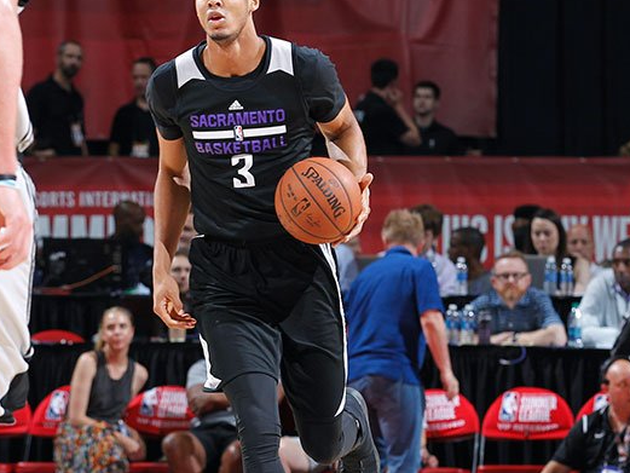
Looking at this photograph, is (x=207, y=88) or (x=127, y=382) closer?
(x=207, y=88)

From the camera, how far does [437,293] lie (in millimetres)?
16835

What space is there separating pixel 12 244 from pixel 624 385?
11144mm

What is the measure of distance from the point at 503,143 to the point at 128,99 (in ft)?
13.3

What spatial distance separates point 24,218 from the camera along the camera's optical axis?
19.5 feet

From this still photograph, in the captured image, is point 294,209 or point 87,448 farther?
point 87,448

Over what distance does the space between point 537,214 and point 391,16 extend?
17.7 ft

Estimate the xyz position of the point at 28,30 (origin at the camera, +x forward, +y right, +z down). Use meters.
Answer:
(27.87, -2.57, -1.84)

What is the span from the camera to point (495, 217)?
2510 centimetres

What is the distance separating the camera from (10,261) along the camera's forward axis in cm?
597

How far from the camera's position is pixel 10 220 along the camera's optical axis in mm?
5896

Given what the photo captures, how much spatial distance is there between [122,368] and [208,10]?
7.83 m

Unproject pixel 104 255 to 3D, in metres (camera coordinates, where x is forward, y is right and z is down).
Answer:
(21.62, -1.46, 0.13)

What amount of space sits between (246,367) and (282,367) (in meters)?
0.56

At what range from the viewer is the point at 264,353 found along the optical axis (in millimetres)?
10479

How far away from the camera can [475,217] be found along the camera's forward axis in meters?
25.1

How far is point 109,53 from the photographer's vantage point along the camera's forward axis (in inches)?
1101

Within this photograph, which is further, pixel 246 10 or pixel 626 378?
pixel 626 378

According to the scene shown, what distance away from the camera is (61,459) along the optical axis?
57.1 feet

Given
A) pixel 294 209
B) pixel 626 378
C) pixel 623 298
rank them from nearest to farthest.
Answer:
pixel 294 209 → pixel 626 378 → pixel 623 298

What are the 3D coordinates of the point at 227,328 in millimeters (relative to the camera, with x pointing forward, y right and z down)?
(10545, -294, 311)

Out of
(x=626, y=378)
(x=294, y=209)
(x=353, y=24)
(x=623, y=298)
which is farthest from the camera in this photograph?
(x=353, y=24)

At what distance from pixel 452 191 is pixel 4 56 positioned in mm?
19107
